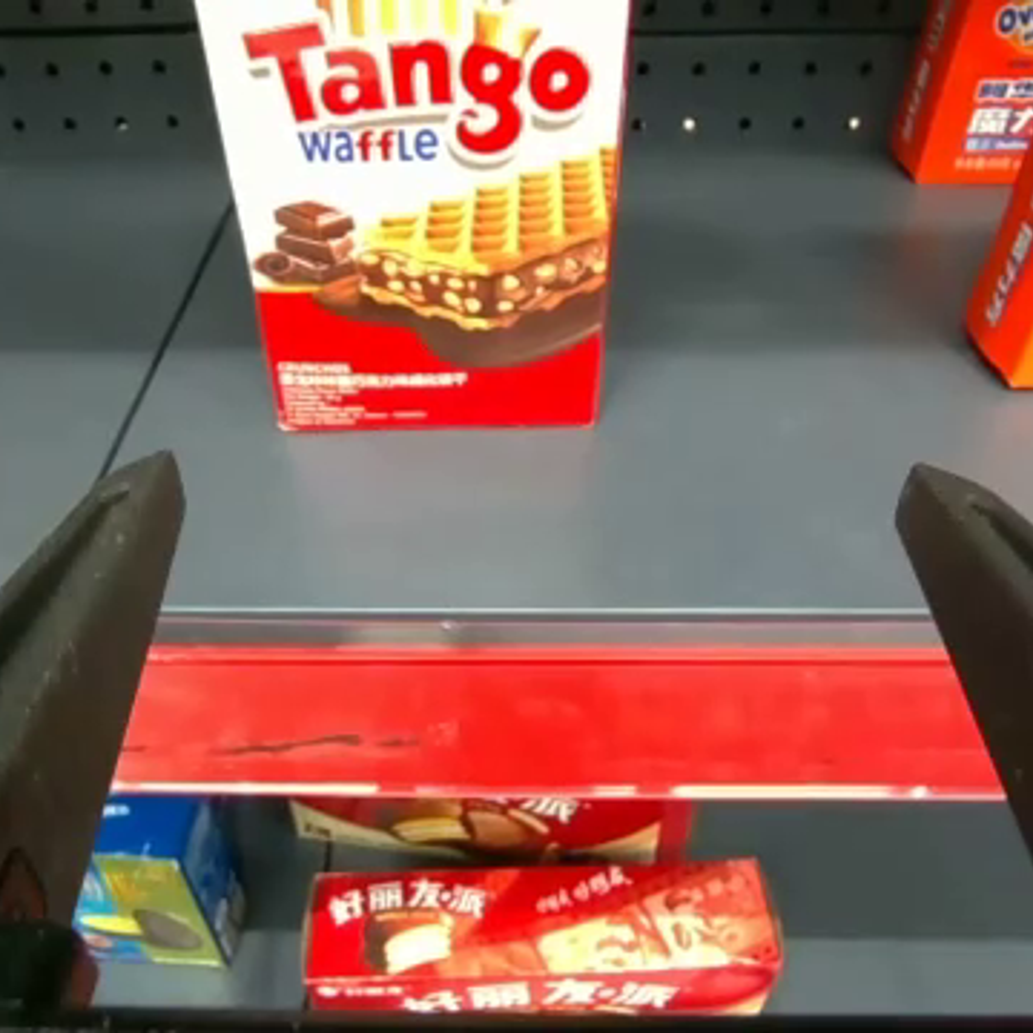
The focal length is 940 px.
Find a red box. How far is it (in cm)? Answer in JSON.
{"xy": [543, 934], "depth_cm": 49.7}
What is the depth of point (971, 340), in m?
0.326
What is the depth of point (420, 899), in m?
0.511
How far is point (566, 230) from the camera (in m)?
0.254
